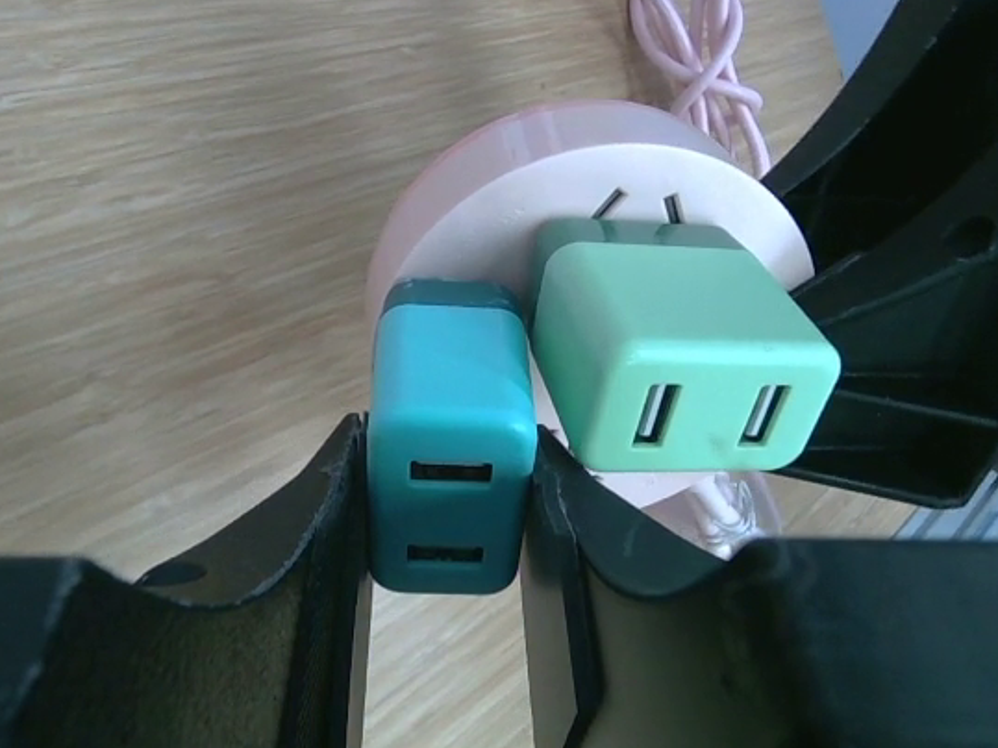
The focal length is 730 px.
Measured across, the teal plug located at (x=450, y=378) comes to 2.5cm.
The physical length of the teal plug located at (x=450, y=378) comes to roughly 5.6cm.
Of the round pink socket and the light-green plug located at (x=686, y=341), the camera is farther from the round pink socket.
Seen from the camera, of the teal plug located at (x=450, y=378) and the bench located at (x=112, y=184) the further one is the bench.
